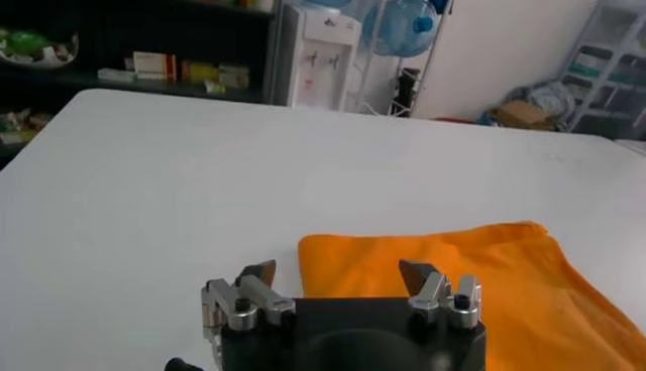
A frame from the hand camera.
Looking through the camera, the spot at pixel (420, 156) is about 53.7 cm away.
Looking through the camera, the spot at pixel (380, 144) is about 54.9 cm away.
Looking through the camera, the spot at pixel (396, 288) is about 27.8 cm away.
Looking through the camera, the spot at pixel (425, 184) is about 46.1 cm away.
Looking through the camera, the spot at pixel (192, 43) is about 159.9 cm away.
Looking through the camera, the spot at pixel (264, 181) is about 39.0 cm away.
